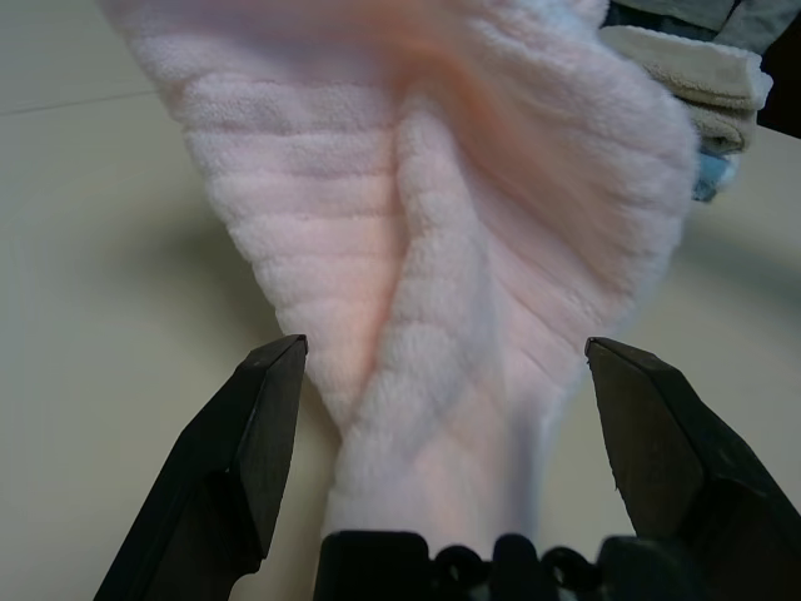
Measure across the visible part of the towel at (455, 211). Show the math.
Real span ≈ 14.5 cm
Endpoints: (266, 291), (684, 115)
Span in the image = √((684 - 266)² + (291 - 115)²) = 454 px
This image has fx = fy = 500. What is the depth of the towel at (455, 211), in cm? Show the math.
Depth = focal length × real span / span in the image = 500 × 14.5 / 454 = 16.0 cm
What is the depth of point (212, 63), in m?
0.16
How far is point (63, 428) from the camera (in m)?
0.16
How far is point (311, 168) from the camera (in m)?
0.18
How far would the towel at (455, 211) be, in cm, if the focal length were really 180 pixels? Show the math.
Depth = focal length × real span / span in the image = 180 × 14.5 / 454 = 5.7 cm
